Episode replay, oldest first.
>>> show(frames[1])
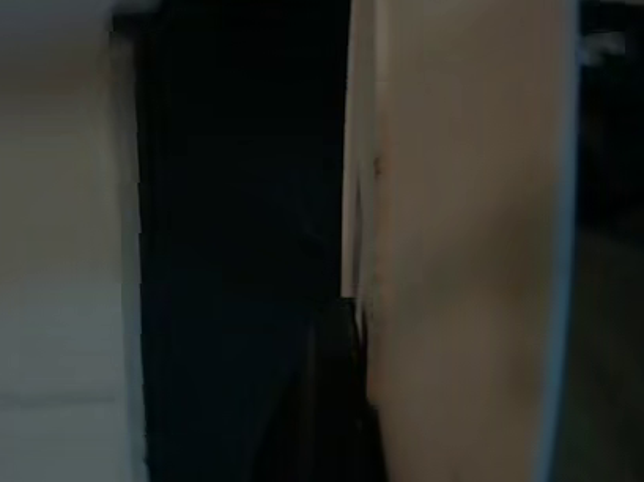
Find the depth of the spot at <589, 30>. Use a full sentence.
The spot at <589, 30> lies at roughly 60.4 centimeters from the camera.
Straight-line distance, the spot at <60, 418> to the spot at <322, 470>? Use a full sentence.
As the crow flies, the spot at <60, 418> to the spot at <322, 470> is 56.6 centimeters.
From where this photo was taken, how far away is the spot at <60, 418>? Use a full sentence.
The spot at <60, 418> sits 56.6 centimeters from the camera.
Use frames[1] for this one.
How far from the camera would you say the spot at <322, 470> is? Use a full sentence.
By my estimate, the spot at <322, 470> is 6.8 centimeters from the camera.
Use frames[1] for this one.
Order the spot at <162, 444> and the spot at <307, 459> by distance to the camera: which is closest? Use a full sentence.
Comparing the spot at <162, 444> and the spot at <307, 459>, the smaller distance from the camera belongs to the spot at <307, 459>.
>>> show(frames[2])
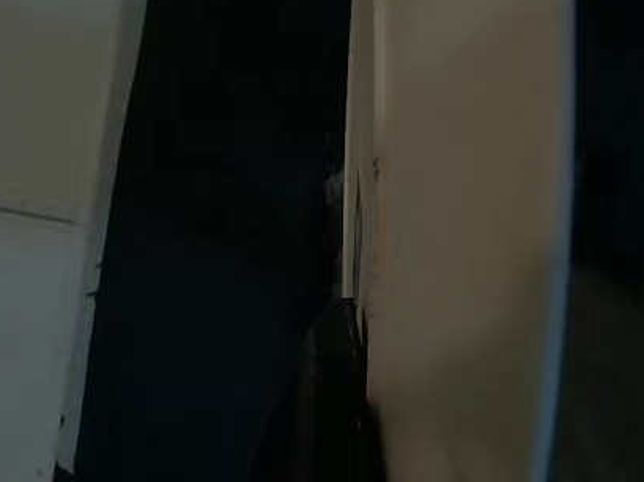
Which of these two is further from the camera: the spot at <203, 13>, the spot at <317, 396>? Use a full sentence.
Comparing the spot at <203, 13> with the spot at <317, 396>, the object at greater depth is the spot at <203, 13>.
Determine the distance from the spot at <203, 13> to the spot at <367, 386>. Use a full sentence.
The real-world distance between the spot at <203, 13> and the spot at <367, 386> is approximately 50.3 centimeters.
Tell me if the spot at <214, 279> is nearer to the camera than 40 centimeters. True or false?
false
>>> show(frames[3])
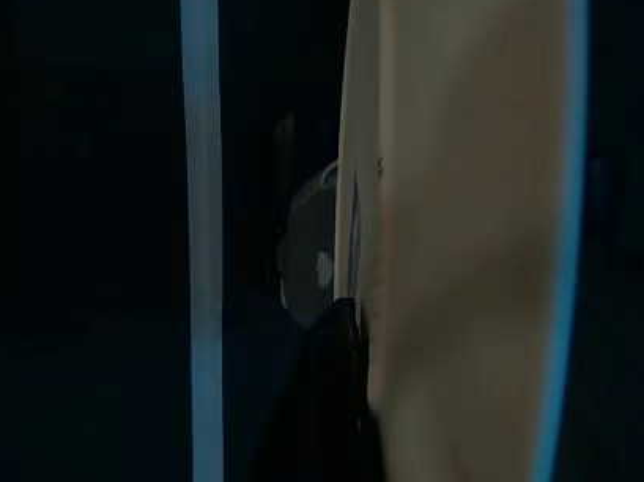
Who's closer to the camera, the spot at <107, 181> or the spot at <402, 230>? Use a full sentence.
Weighing the spot at <107, 181> against the spot at <402, 230> for camera distance, the nearer is the spot at <402, 230>.
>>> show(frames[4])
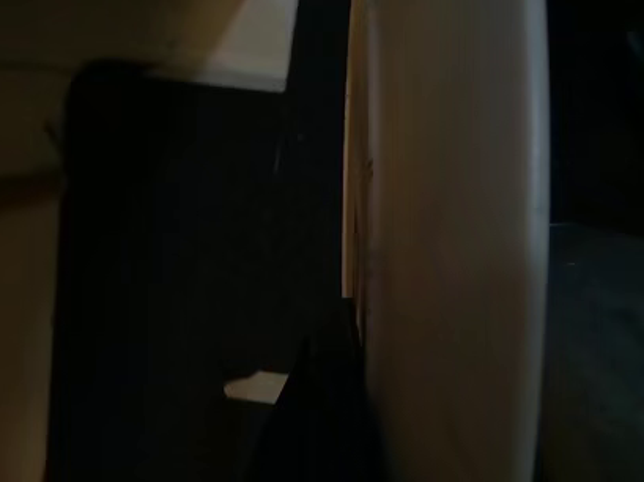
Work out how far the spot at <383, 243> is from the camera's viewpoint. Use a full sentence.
Looking through the camera, the spot at <383, 243> is about 7.4 centimeters away.
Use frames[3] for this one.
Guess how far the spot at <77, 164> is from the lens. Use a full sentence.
Looking through the camera, the spot at <77, 164> is about 55.9 centimeters away.
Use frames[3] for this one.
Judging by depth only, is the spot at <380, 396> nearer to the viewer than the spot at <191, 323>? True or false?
true
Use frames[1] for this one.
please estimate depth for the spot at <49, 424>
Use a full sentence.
The distance between the lens and the spot at <49, 424> is 56.6 centimeters.
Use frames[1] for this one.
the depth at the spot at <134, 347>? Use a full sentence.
The range from the camera to the spot at <134, 347> is 56.4 centimeters.
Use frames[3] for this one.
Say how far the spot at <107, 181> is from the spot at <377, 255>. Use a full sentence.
The actual distance between the spot at <107, 181> and the spot at <377, 255> is close to 52.7 centimeters.
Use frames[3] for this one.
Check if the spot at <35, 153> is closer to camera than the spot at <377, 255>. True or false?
false
